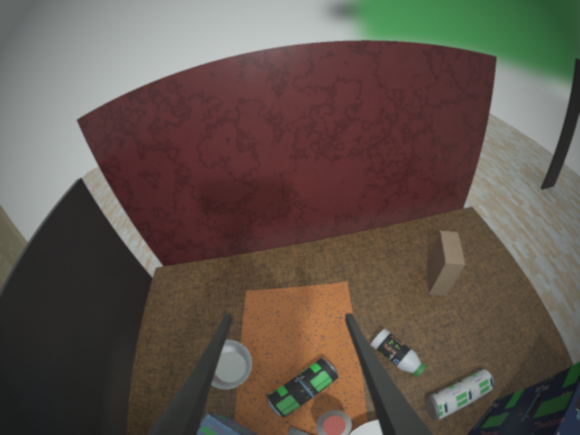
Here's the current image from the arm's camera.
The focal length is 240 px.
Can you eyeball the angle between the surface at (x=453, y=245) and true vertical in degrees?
90
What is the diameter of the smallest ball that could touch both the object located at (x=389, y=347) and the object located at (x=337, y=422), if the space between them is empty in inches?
5.3
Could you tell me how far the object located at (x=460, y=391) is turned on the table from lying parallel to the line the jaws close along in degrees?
7
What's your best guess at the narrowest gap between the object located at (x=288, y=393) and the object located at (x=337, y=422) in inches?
1.5
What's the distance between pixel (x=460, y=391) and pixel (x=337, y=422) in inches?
9.5
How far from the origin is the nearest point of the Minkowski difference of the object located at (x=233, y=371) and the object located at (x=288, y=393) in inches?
2.0
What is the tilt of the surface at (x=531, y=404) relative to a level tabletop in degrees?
90
